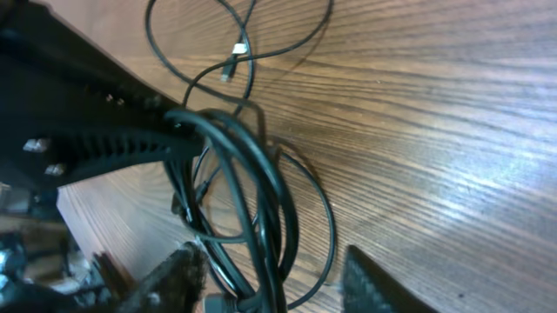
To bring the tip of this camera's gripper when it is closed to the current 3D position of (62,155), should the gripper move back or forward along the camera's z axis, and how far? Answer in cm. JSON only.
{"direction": "forward", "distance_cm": 2.6}

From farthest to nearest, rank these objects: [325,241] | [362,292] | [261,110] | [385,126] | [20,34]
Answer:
[261,110]
[325,241]
[385,126]
[20,34]
[362,292]

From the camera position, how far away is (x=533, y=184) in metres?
0.147

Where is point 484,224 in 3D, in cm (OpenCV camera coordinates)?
(11.8, 4.0, 15.9)

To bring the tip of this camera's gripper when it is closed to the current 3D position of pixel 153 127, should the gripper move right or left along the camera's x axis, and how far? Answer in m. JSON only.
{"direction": "left", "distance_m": 0.051}

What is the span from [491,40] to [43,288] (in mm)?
526

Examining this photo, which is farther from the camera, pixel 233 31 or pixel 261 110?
pixel 233 31

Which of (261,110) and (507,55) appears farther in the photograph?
(261,110)

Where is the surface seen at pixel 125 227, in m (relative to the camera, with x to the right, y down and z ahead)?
(-0.253, 0.121, 0.471)

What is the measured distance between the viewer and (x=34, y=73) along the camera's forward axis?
95mm

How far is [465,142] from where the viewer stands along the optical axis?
16.9 cm

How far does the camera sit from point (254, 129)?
291mm

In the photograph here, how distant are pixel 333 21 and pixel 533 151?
0.558 feet

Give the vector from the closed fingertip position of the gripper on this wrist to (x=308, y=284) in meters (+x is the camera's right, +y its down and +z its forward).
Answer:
(0.027, 0.071, 0.136)

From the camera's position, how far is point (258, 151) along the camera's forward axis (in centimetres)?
10.8

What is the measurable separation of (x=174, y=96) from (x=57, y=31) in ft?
1.027

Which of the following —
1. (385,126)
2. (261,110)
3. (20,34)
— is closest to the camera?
(20,34)

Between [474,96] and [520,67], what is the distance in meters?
0.025

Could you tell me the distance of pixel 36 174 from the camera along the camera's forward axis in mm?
118

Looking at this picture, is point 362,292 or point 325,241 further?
point 325,241

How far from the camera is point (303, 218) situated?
0.240 meters

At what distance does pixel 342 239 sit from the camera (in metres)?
0.215

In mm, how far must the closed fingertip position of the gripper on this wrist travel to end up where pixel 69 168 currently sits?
101

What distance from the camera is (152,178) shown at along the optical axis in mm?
426

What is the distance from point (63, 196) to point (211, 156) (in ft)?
2.199

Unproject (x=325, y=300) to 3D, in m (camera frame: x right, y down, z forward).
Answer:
(0.038, 0.113, 0.219)

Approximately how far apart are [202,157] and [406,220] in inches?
9.49
